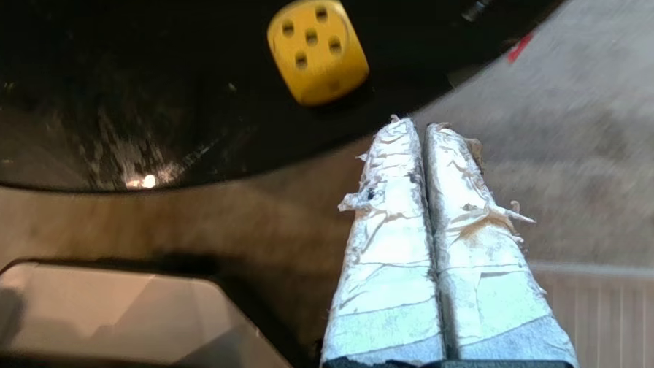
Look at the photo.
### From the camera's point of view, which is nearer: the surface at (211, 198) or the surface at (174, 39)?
surface at (174, 39)

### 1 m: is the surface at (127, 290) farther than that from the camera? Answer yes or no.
No.

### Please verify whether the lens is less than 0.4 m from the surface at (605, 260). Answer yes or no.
No.

